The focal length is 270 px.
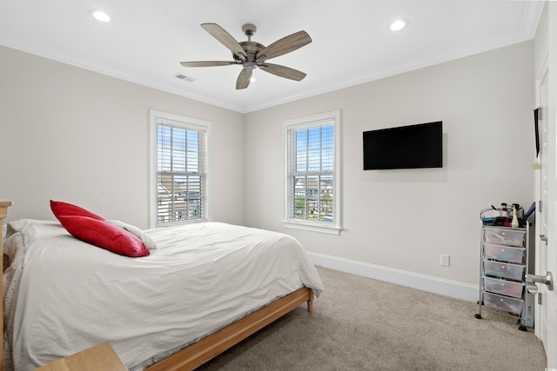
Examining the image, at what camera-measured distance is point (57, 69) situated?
304cm

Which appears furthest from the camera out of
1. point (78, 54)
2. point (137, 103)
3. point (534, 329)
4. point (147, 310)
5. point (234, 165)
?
point (234, 165)

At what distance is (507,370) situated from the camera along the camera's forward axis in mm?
1897

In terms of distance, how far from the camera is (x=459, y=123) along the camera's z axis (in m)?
3.00

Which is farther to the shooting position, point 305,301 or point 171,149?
point 171,149

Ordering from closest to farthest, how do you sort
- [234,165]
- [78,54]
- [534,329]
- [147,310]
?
[147,310]
[534,329]
[78,54]
[234,165]

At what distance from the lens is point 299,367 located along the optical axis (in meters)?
1.93

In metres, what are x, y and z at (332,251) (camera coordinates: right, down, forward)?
(0.82, 1.00, 4.10)

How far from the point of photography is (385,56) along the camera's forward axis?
3.18 m

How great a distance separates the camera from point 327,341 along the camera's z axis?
223 cm

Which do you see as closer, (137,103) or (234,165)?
(137,103)

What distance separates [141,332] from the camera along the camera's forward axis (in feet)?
5.02

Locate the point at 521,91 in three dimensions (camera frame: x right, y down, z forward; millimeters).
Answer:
(2383, -921, 2664)

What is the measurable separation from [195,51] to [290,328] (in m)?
3.03

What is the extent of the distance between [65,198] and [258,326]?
263 cm

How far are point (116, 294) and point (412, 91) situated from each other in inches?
141

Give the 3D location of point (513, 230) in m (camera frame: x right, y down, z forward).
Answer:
(2.13, 0.41, 2.46)

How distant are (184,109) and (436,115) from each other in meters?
3.52

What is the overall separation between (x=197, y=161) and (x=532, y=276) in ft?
14.2

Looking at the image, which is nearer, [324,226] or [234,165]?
[324,226]

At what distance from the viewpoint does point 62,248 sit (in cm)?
160

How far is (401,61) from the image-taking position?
3.28 metres

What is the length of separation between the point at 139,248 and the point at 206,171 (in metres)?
2.77
